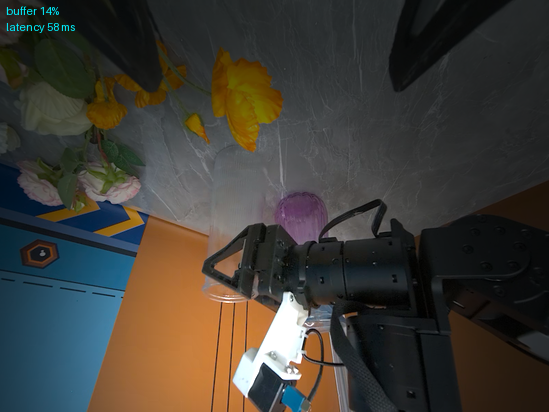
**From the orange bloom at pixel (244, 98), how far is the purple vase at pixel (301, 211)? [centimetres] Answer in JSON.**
{"estimate_cm": 29.2}

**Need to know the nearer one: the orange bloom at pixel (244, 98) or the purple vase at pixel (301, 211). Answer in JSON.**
{"estimate": "orange bloom"}

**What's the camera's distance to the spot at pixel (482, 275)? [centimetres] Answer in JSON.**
{"estimate_cm": 14.3}

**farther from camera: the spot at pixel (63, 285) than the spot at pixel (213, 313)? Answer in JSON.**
{"estimate": false}

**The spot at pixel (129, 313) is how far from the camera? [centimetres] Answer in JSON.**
{"estimate_cm": 42.1}

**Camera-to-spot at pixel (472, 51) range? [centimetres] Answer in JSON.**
{"estimate_cm": 27.0}

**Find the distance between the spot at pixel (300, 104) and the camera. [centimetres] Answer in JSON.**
{"estimate_cm": 31.2}

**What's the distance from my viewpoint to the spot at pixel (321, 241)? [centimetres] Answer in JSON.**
{"estimate_cm": 22.2}

